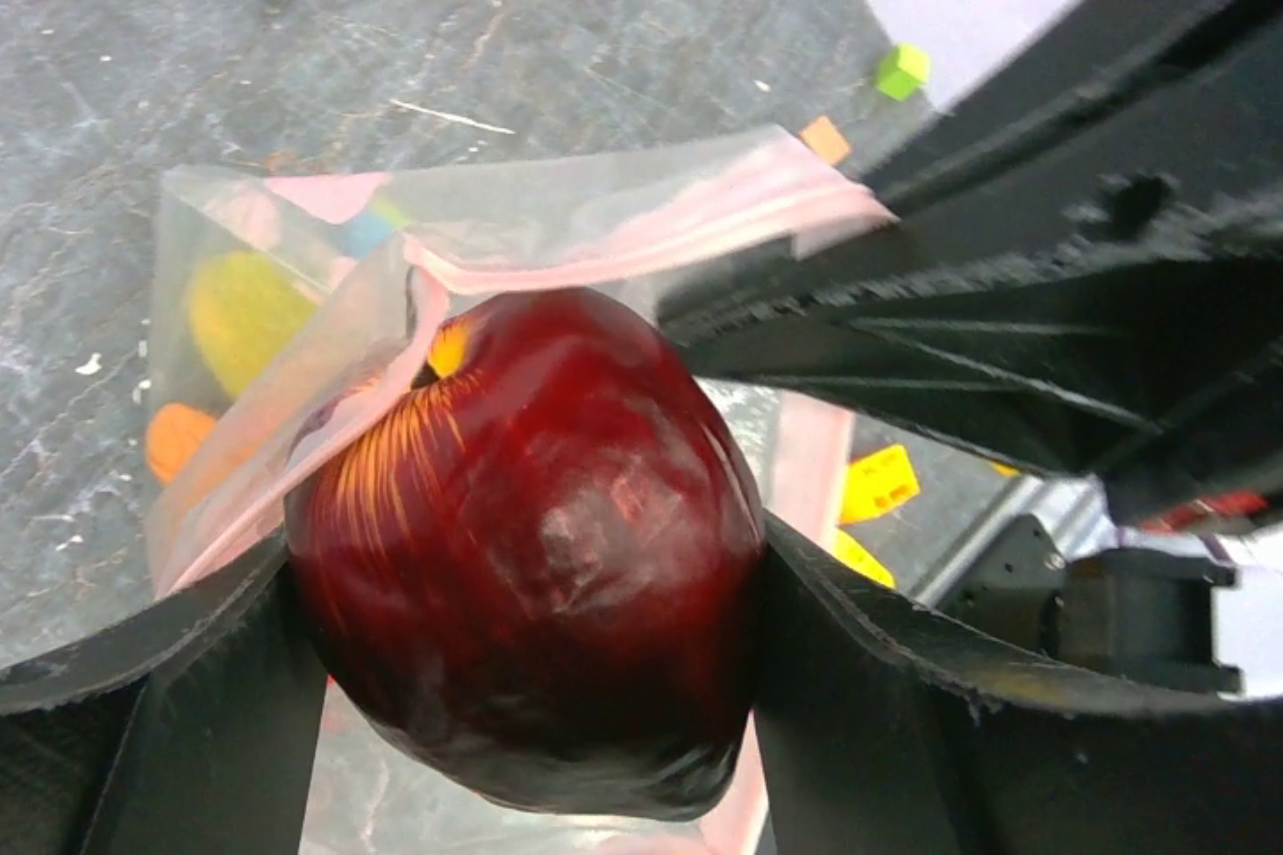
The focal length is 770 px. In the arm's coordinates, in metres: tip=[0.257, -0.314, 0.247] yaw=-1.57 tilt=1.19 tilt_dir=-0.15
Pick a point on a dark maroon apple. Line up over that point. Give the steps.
Dark maroon apple: at (528, 535)
Spot straight below the gripper: (544, 525)
Error right in the picture ~ -0.020 m
Error up in the picture ~ -0.009 m
Picture right, in the arm's axes = (cos(yaw), sin(yaw)) = (cos(-1.57), sin(-1.57)) = (0.001, -1.000)
Picture up, in the arm's axes = (-sin(yaw), cos(yaw)) = (1.000, 0.001)
Move = error right * picture right + error up * picture up = -0.020 * (0.001, -1.000) + (-0.009) * (1.000, 0.001) = (-0.009, 0.020) m
New position = tip + move = (0.257, -0.314) + (-0.009, 0.020) = (0.248, -0.294) m
Distance to move = sqrt((-0.009)**2 + 0.020**2) = 0.022 m
Lined up to begin with (within 0.02 m)? 0.022 >= 0.02, so no
